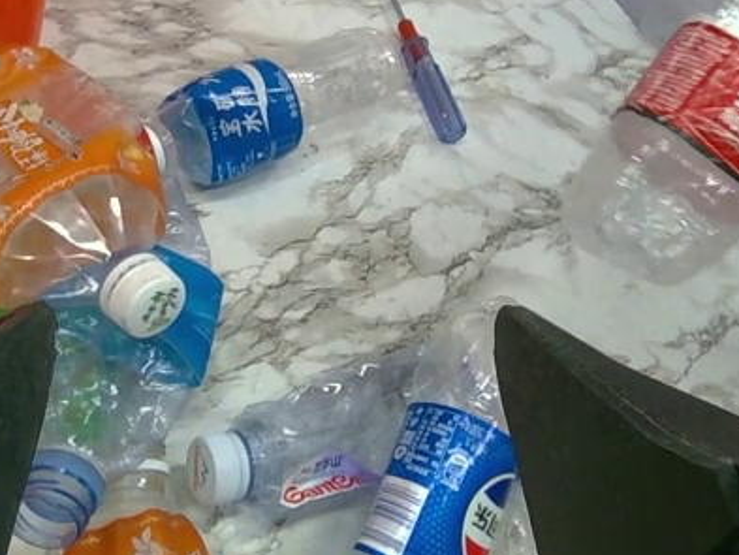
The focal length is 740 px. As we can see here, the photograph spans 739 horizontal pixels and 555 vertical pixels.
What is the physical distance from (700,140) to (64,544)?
0.284 metres

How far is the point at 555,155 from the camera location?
2.041ft

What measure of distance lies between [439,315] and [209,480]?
20.1cm

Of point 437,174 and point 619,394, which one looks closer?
point 619,394

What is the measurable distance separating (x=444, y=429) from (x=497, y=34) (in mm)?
455

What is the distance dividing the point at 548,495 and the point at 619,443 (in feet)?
0.103

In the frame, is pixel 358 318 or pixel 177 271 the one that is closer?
pixel 177 271

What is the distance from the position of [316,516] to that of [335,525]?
0.011 meters

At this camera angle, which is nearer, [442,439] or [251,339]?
[442,439]

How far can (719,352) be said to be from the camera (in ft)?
1.896

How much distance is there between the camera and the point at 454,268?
51.0 cm

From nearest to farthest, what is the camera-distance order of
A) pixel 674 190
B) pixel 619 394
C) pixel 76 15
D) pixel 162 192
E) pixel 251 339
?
pixel 619 394 < pixel 674 190 < pixel 162 192 < pixel 251 339 < pixel 76 15

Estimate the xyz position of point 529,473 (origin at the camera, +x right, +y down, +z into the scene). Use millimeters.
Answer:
(27, 34, 132)

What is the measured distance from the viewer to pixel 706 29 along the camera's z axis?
0.959 ft

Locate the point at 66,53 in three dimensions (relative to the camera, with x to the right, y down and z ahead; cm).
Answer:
(-20.1, -14.9, 46.6)

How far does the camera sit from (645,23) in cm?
79.1

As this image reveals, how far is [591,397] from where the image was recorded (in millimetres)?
103

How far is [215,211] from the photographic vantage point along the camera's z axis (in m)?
0.451

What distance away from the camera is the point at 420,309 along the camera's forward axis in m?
0.479

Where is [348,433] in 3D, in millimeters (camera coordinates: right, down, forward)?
(-12, 85, 410)

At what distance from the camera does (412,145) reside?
55.6 cm

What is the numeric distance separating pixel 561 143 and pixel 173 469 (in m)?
0.427

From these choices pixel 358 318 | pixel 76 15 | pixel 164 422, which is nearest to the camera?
pixel 164 422
